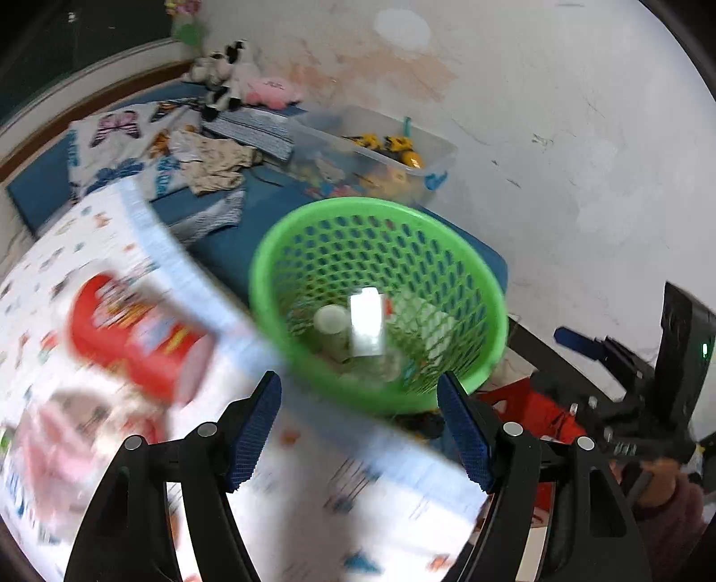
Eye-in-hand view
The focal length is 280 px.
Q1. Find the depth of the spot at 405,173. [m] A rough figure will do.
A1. roughly 0.61 m

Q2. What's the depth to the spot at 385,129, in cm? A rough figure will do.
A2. roughly 77 cm

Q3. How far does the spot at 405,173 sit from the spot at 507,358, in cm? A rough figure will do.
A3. roughly 89 cm

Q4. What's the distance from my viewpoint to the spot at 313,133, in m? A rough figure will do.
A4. roughly 0.61 m

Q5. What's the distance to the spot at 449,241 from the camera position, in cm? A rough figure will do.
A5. roughly 34 cm

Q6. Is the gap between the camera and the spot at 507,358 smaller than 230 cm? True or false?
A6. true

